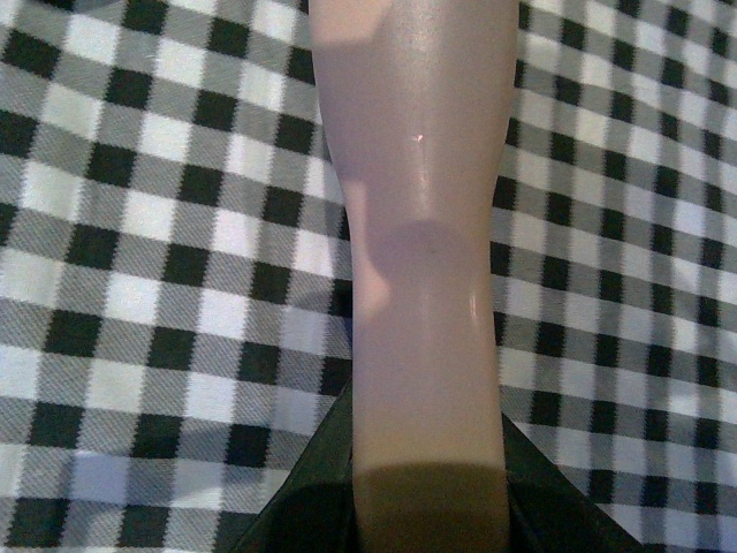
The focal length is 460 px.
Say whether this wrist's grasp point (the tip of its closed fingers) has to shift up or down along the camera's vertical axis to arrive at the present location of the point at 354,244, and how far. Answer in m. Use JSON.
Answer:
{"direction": "up", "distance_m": 0.029}

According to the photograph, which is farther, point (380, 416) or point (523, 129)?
point (523, 129)

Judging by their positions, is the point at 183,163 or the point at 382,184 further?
the point at 183,163

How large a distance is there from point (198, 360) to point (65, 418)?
0.100 ft

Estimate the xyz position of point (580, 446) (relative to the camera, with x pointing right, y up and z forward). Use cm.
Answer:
(6.4, -4.9, 13.6)

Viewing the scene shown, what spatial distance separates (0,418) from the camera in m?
0.10

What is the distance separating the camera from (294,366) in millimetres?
115

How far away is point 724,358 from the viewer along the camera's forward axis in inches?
6.12

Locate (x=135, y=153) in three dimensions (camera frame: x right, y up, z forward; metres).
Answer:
(-0.057, 0.031, 0.111)

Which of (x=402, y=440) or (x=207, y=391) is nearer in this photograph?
(x=402, y=440)

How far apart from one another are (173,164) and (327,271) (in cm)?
4.7

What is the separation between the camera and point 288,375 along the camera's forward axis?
0.12 m

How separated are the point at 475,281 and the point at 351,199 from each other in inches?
1.01

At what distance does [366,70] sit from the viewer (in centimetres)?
7.8

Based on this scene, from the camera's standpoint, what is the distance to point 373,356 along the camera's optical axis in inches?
2.77

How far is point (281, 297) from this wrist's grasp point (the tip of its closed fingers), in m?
0.04

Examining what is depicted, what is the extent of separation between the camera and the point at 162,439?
10.6 cm

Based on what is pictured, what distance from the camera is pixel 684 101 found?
163mm

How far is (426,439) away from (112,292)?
0.269 feet

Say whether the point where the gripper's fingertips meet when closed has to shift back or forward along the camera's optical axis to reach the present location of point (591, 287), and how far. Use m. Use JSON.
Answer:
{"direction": "forward", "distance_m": 0.043}

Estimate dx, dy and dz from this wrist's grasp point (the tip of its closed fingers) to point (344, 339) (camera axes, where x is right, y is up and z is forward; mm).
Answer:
(-14, 7, 20)

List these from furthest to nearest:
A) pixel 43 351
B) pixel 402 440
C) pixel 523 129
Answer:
pixel 523 129
pixel 43 351
pixel 402 440

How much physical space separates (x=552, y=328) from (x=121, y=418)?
118mm

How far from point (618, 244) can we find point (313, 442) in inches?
4.81

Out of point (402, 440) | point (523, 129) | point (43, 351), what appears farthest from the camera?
point (523, 129)

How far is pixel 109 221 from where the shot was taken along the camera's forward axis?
0.11 meters

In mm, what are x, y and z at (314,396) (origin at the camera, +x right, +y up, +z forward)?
(-14, -29, 116)
